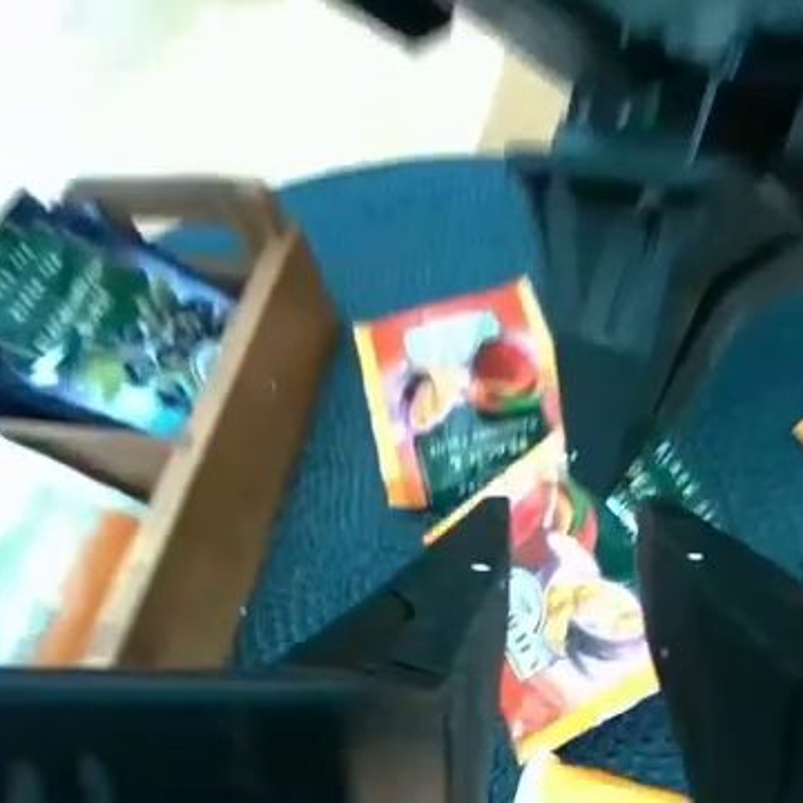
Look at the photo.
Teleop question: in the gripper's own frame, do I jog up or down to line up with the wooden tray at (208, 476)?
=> Down.
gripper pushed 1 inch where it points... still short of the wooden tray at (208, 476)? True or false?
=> True.
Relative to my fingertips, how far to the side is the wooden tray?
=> Left by 3.5 inches.
